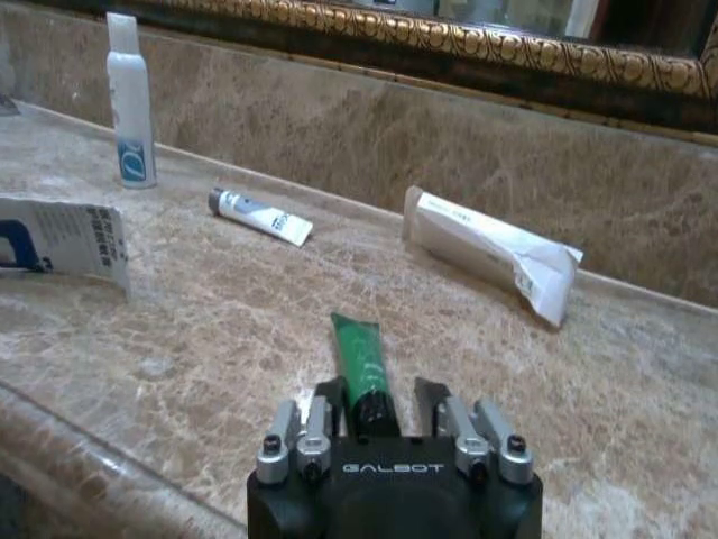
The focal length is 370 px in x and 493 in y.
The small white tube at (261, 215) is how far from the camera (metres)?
0.390 m
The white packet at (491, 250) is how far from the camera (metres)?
0.350 m
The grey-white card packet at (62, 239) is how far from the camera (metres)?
0.268 m
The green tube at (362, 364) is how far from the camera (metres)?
0.210 m
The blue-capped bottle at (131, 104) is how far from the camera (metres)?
0.407 m
